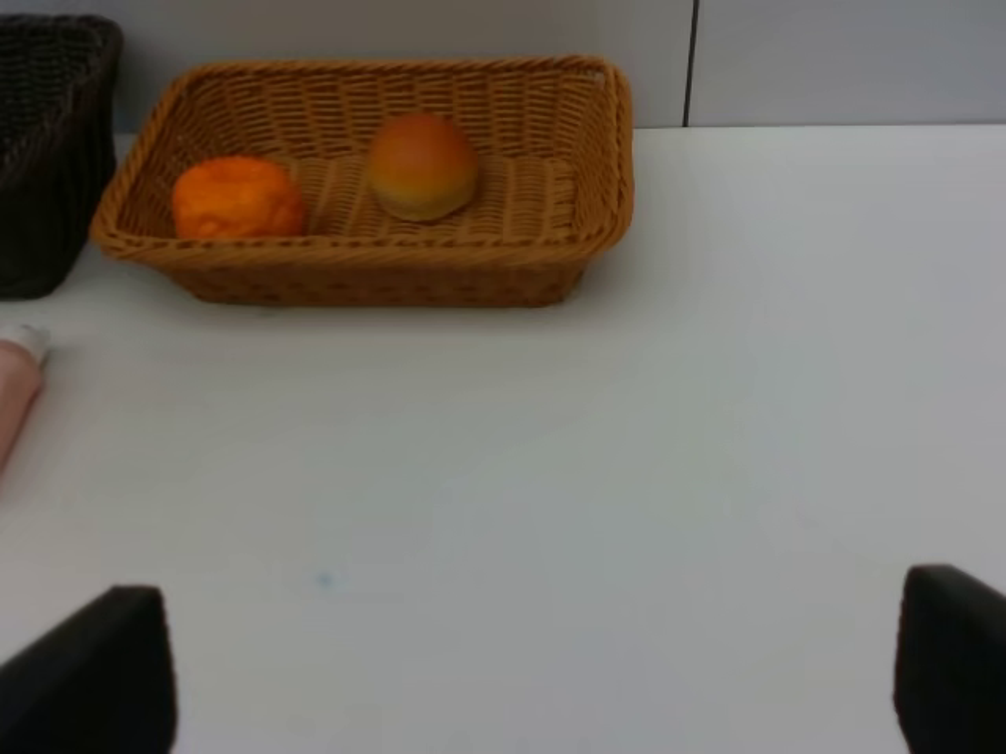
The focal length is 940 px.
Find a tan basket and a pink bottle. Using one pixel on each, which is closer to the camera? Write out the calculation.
Tan basket: at (546, 121), depth ≈ 61.9 cm
Pink bottle: at (22, 344), depth ≈ 50.7 cm
Comparison: 50.7 < 61.9
Closer: pink bottle
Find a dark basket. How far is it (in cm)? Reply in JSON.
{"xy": [57, 58], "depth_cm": 61.6}
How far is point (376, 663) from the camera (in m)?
0.400
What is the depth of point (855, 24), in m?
0.592
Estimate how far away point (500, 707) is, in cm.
38.4
